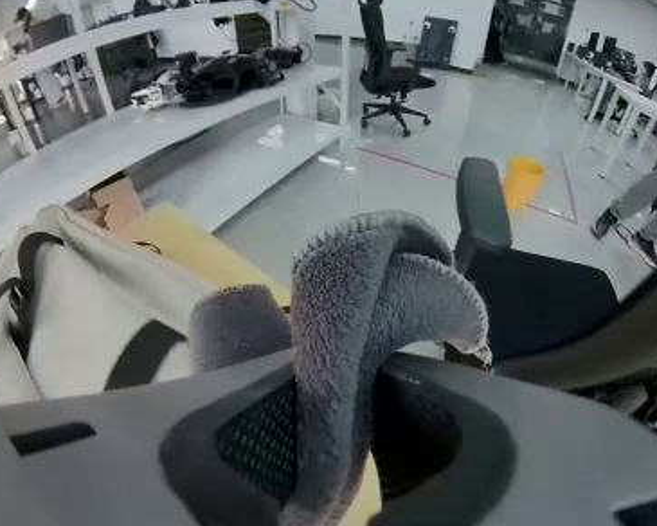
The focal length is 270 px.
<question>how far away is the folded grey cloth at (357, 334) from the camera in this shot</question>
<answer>The folded grey cloth at (357, 334) sits about 0.08 m away.</answer>
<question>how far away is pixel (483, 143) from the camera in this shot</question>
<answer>Pixel (483, 143) sits about 2.05 m away.</answer>
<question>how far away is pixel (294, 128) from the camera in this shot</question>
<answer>Pixel (294, 128) sits about 1.85 m away.</answer>
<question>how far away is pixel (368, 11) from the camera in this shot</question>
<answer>Pixel (368, 11) sits about 1.37 m away.</answer>
